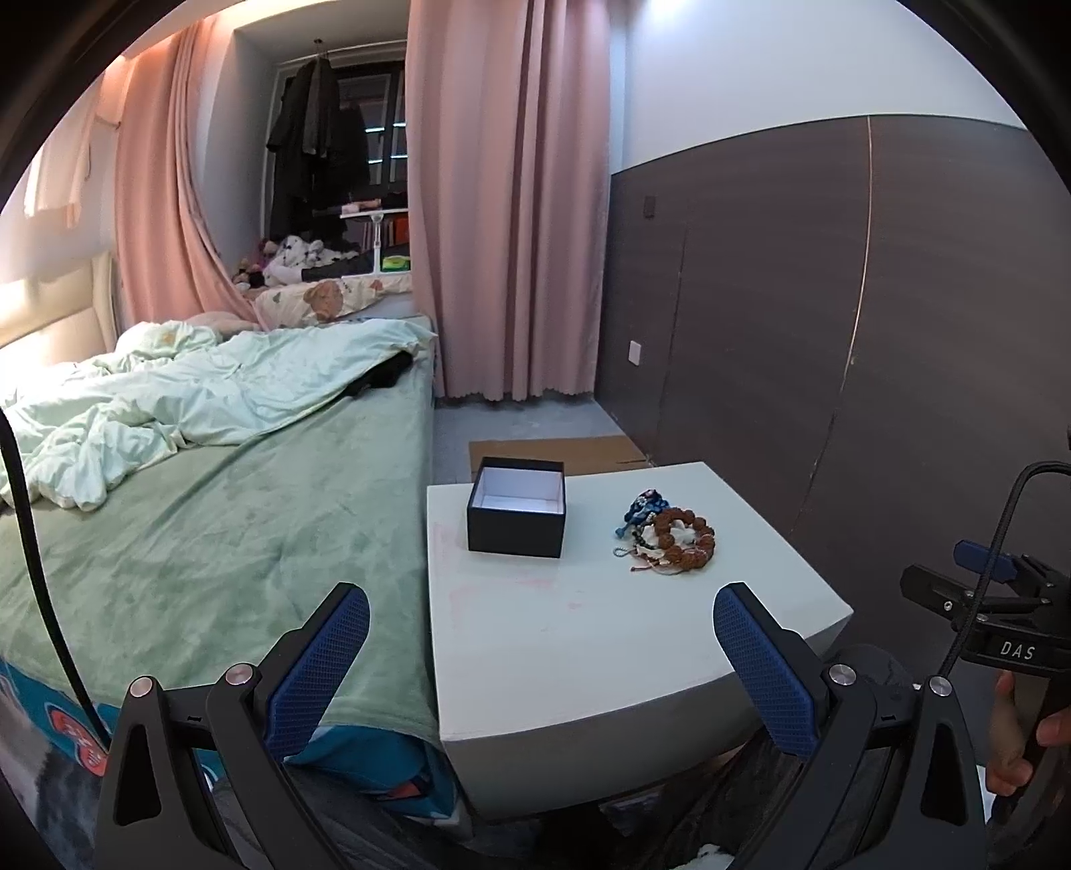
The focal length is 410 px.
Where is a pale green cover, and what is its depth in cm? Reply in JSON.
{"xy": [217, 548], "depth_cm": 38.9}
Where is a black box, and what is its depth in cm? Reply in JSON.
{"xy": [519, 496], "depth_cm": 46.1}
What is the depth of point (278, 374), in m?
0.847
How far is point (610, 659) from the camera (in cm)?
32.7
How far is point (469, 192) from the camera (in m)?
1.483
